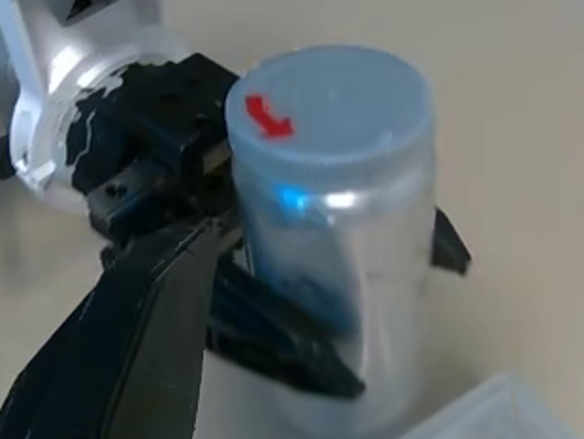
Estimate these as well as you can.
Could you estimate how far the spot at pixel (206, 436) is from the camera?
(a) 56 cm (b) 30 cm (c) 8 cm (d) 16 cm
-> b
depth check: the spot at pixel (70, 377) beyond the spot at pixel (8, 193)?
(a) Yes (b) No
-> b
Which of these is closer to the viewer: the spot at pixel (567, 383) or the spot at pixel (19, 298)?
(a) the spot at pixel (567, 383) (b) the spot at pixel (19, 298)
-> a
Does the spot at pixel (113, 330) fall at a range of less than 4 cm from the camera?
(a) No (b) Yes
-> a
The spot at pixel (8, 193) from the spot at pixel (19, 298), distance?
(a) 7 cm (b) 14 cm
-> a
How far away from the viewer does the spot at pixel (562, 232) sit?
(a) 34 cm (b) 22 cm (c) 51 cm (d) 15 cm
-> a
